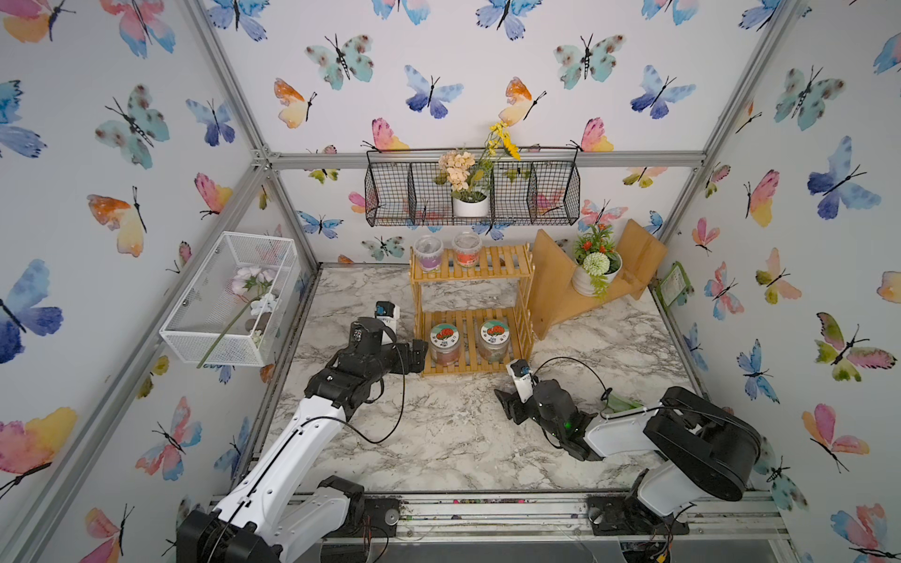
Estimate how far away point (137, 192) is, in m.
0.627
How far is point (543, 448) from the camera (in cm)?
84.9
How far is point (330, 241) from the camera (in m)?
1.195
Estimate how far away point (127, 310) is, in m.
0.616
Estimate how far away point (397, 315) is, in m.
0.726
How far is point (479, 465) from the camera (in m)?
0.827
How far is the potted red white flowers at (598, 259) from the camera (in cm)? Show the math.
Physical span: about 20.1 cm
Opposite edges: (595, 296), (601, 222)
Span in pixels = sqrt((601 - 595)^2 + (296 - 222)^2) = 74 px
Focal length: about 350 px
Depth = focal length * physical span / span in pixels = 350 * 20.1 / 74 = 95.1 cm
